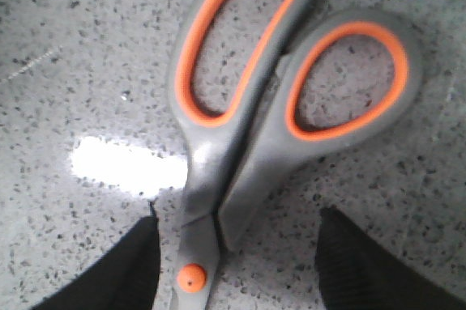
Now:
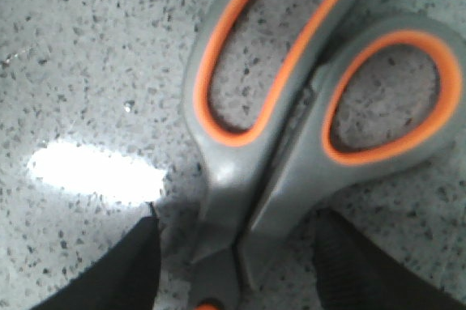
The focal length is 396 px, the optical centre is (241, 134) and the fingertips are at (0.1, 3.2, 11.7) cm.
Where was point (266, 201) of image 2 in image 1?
[240, 175]
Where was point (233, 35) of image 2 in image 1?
[211, 31]
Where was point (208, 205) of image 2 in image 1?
[191, 178]
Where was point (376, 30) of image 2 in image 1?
[332, 22]
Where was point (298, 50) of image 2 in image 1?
[264, 42]
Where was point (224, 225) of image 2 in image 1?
[204, 196]
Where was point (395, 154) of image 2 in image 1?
[351, 131]
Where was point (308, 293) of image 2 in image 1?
[282, 256]
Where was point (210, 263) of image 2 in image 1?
[194, 230]
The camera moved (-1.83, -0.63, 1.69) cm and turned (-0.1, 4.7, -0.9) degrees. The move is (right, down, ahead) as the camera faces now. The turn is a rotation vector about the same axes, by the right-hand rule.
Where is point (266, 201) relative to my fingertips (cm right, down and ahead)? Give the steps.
In image 1: (240, 175)
Lens distortion: small
Without the rotation = (240, 175) rotated by (0.1, -4.7, 0.9) degrees = (207, 174)
Disparity in x = 207 − 266 = -59 px
Pixels from centre = 207 − 241 = -34 px
Depth = (focal length × move right − pixels from centre × move ahead) ÷ disparity = (396 × (-1.83) − (-34) × 1.69) ÷ (-59) = (-724.68 − (-57.46)) ÷ (-59) = -667.22 ÷ (-59) = 11.3 cm
Right of the camera = (x − centre x) × depth ÷ focal length = (266 − 241) × 11.3 ÷ 396 = 0.7 cm
Down from the camera = (y − centre y) × depth ÷ focal length = (201 − 134) × 11.3 ÷ 396 = 1.9 cm
From the fingertips = (right, down, depth) − fingertips = (0.7, 1.9, 11.3) − (0.1, 3.2, 11.7) = (0.6, -1.3, -0.4) cm
Is that point where the fingertips would close? maybe
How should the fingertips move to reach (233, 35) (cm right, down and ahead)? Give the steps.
In image 1: (211, 31)
Lens distortion: small
Without the rotation = (211, 31) rotated by (0.1, -4.7, 0.9) degrees = (180, 29)
Disparity in x = 180 − 233 = -53 px
Pixels from centre = 180 − 241 = -61 px
Depth = (focal length × move right − pixels from centre × move ahead) ÷ disparity = (396 × (-1.83) − (-61) × 1.69) ÷ (-53) = (-724.68 − (-103.09)) ÷ (-53) = -621.59 ÷ (-53) = 11.7 cm
Right of the camera = (x − centre x) × depth ÷ focal length = (233 − 241) × 11.7 ÷ 396 = -0.2 cm
Down from the camera = (y − centre y) × depth ÷ focal length = (35 − 134) × 11.7 ÷ 396 = -2.9 cm
From the fingertips = (right, down, depth) − fingertips = (-0.2, -2.9, 11.7) − (0.1, 3.2, 11.7) = (-0.3, -6.1, 0.0) cm
Is that point where the fingertips would close? no
